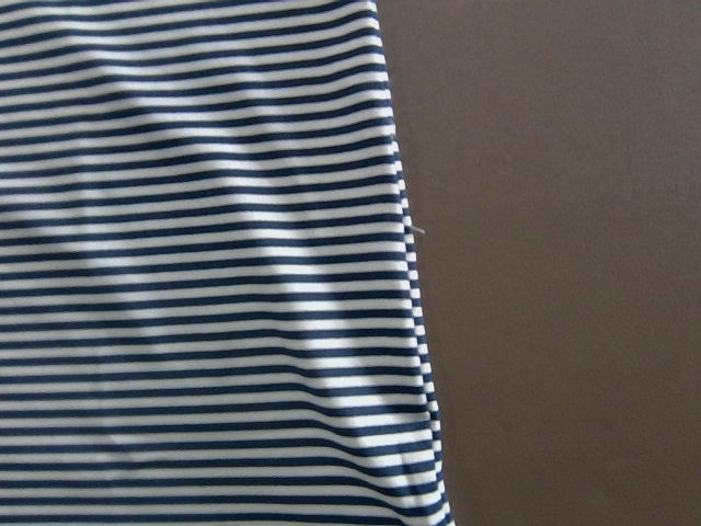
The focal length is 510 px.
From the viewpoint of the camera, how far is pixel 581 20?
0.568 ft

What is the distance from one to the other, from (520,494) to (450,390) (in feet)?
0.134

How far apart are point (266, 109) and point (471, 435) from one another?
0.441 feet

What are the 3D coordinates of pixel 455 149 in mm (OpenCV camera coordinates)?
(36, -39, 174)

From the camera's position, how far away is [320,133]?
179 millimetres

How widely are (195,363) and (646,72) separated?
185 mm

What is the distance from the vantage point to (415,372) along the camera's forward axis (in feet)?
0.559

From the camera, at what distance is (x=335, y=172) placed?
6.98 inches

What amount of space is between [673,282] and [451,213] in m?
0.076

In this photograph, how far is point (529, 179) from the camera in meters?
0.172

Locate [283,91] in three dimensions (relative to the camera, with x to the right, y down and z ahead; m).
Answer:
(-0.025, -0.061, 0.182)

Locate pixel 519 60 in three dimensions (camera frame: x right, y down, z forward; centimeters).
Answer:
(5.8, -6.9, 17.4)

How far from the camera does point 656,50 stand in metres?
0.171

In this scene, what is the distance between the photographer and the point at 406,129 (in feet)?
0.578

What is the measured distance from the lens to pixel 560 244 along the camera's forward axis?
17.1 cm

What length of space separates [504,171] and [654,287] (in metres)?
0.063

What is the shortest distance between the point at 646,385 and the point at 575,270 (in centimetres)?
4.4

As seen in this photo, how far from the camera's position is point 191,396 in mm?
181
